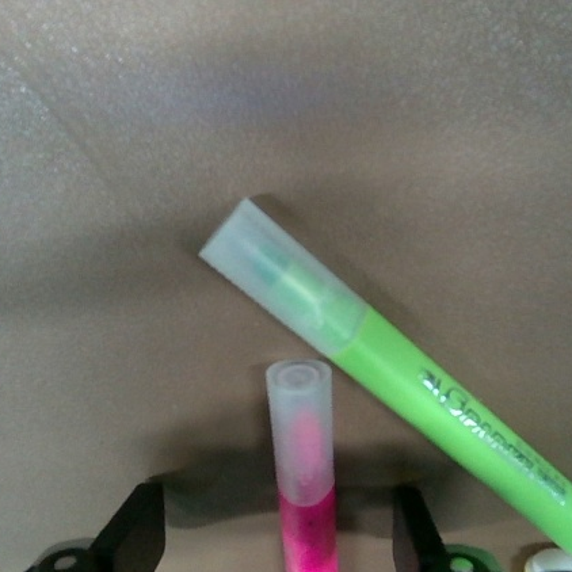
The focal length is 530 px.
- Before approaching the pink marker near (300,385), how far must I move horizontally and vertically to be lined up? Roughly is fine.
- right by 0 inches; up by 2 inches
